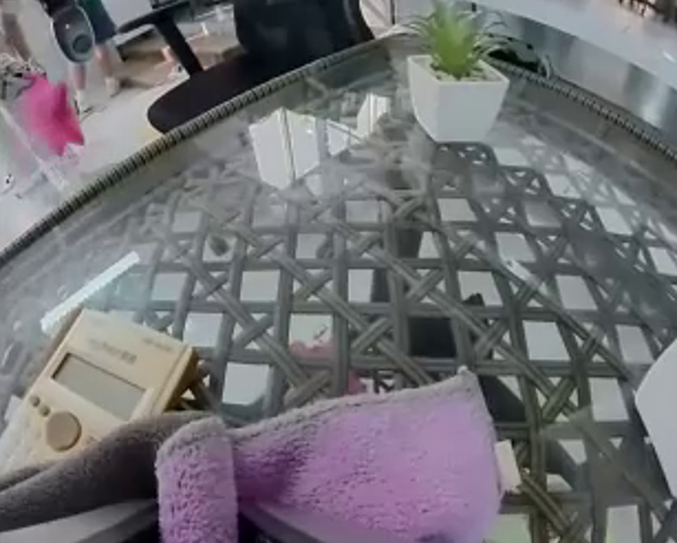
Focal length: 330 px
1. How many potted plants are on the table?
There is one potted plant on the table.
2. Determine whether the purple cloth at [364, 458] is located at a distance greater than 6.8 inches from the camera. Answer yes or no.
no
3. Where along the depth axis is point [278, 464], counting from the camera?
3.6 inches
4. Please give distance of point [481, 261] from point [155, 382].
7.1 inches
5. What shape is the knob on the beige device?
Round.
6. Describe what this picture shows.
A glass-topped woven table holds a green plant in a white pot, a beige device with a small screen and a dial, and a fuzzy purple and grey cloth item, with a black chair behind it.
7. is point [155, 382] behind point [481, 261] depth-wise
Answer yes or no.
no
